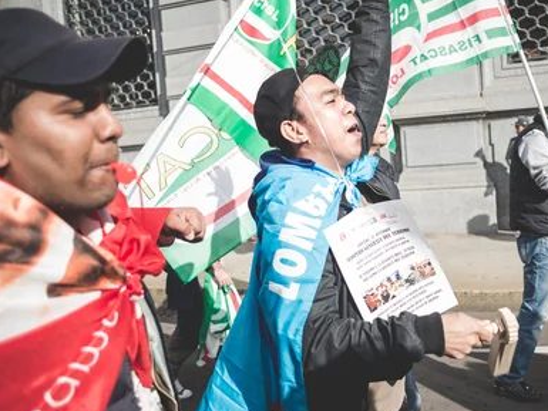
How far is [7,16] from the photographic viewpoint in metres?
1.13

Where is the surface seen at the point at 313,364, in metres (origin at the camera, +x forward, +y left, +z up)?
(1.54, -0.11, -0.44)

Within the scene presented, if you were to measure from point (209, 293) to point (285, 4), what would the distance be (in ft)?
6.88

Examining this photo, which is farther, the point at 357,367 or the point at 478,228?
the point at 478,228

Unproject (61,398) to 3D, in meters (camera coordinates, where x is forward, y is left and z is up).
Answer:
(1.07, 0.38, -0.35)

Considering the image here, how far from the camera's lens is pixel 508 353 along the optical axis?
5.09 feet

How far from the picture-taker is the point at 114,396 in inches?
47.1

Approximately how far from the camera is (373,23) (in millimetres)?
2410

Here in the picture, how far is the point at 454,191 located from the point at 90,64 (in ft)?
24.3

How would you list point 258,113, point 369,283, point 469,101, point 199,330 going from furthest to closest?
point 469,101 > point 199,330 > point 258,113 > point 369,283

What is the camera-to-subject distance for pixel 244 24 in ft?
11.6

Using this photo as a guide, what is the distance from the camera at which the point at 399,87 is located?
15.4ft

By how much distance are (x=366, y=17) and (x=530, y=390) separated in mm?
2676

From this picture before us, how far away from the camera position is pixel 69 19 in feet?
36.9

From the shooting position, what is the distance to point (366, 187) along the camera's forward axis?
2.00 metres

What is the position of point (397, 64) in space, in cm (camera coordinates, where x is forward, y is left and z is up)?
(473, -106, 120)

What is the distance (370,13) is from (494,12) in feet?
8.00

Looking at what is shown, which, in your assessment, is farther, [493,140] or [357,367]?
[493,140]

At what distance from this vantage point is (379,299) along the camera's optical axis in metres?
1.65

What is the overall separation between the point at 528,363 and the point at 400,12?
2960 millimetres

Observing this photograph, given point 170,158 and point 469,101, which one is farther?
point 469,101

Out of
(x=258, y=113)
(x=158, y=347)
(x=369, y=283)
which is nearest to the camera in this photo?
(x=158, y=347)

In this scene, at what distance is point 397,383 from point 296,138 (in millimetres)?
894
